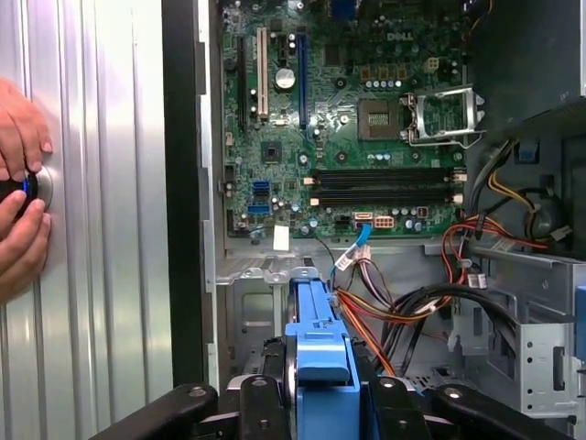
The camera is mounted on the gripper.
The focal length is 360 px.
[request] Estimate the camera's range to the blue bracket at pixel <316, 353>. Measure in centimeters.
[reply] 12.2 cm
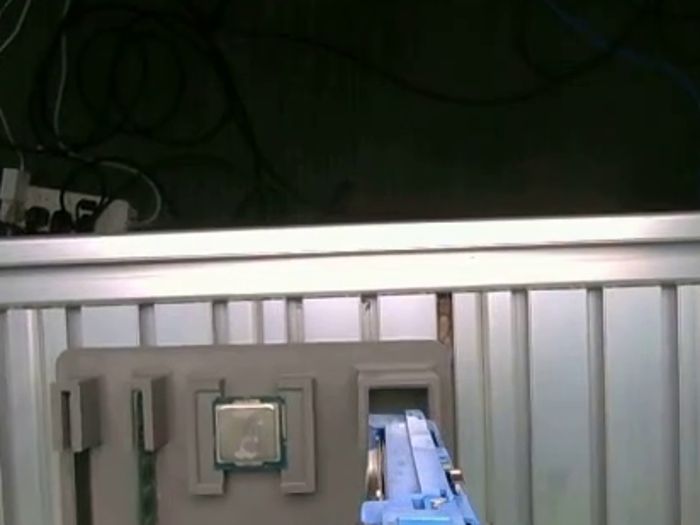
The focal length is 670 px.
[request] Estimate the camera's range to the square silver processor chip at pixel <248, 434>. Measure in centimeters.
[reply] 33.6 cm
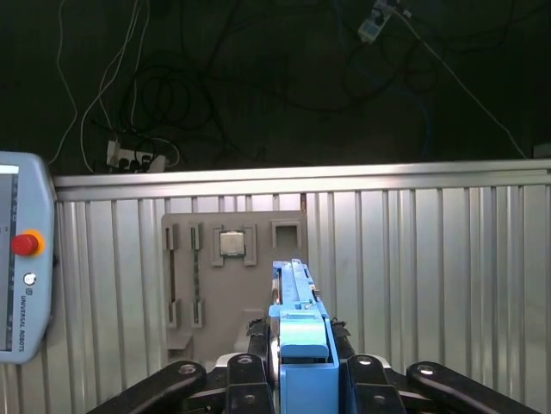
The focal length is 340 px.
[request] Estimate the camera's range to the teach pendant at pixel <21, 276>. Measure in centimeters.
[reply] 46.7 cm
